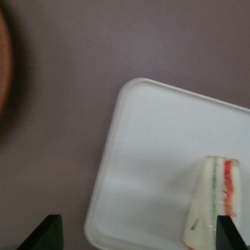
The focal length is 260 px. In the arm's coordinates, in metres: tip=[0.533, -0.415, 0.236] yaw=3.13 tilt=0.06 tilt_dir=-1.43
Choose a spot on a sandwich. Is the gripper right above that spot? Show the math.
Sandwich: at (217, 200)
Going straight down, the gripper lands at: (153, 154)
Error right in the image ~ 0.086 m
Error up in the image ~ -0.053 m
Image right, in the arm's axes = (cos(yaw), sin(yaw)) = (cos(3.13), sin(3.13)) = (-1.000, 0.012)
Image up, in the arm's axes = (-sin(yaw), cos(yaw)) = (-0.012, -1.000)
Move = error right * image right + error up * image up = 0.086 * (-1.000, 0.012) + (-0.053) * (-0.012, -1.000) = (-0.085, 0.054) m
New position = tip + move = (0.533, -0.415) + (-0.085, 0.054) = (0.448, -0.361) m
Distance to move = sqrt((-0.085)**2 + 0.054**2) = 0.101 m
Lined up (within 0.02 m)? 0.101 >= 0.02, so no
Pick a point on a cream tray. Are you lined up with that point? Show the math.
Cream tray: at (159, 144)
Going straight down, the gripper lands at: (153, 154)
Error right in the image ~ 0.009 m
Error up in the image ~ 0.015 m
Image right, in the arm's axes = (cos(yaw), sin(yaw)) = (cos(3.13), sin(3.13)) = (-1.000, 0.012)
Image up, in the arm's axes = (-sin(yaw), cos(yaw)) = (-0.012, -1.000)
Move = error right * image right + error up * image up = 0.009 * (-1.000, 0.012) + 0.015 * (-0.012, -1.000) = (-0.009, -0.015) m
New position = tip + move = (0.533, -0.415) + (-0.009, -0.015) = (0.524, -0.430) m
Distance to move = sqrt((-0.009)**2 + (-0.015)**2) = 0.017 m
Lined up (within 0.02 m)? 0.017 < 0.02, so yes
